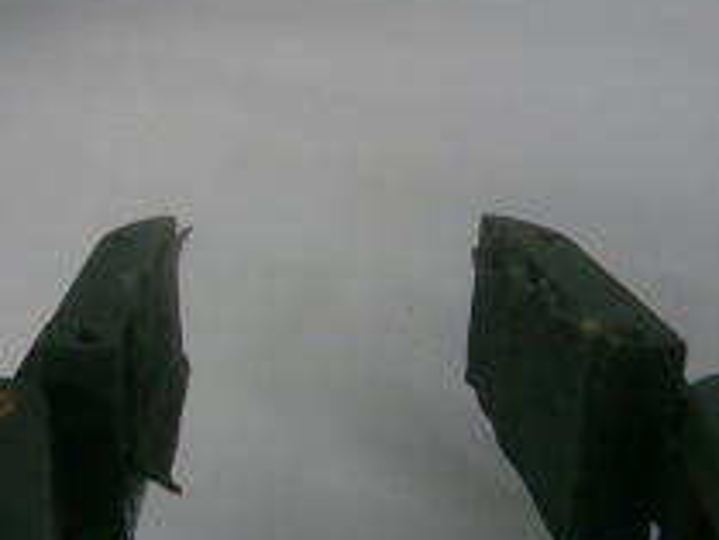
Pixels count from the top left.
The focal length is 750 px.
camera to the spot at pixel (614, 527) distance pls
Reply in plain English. It's roughly 0.079 m from the lens.
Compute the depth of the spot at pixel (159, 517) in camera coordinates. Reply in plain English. I'd estimate 0.124 m.
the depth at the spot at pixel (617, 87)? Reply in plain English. Somewhere near 0.160 m.
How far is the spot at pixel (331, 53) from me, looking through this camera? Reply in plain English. About 0.186 m.
